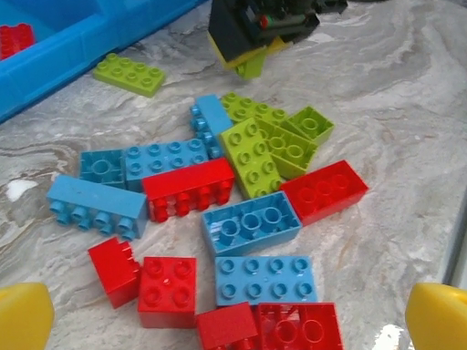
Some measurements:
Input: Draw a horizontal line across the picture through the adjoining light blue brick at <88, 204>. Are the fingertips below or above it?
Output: below
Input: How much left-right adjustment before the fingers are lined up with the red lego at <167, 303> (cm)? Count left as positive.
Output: 3.3
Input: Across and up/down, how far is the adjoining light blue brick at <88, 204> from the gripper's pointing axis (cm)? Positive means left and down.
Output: [9.2, 5.0]
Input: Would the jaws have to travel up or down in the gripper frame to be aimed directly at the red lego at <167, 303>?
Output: down
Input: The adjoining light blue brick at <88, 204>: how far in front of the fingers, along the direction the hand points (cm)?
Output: 13.2
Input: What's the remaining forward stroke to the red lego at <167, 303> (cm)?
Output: 7.6
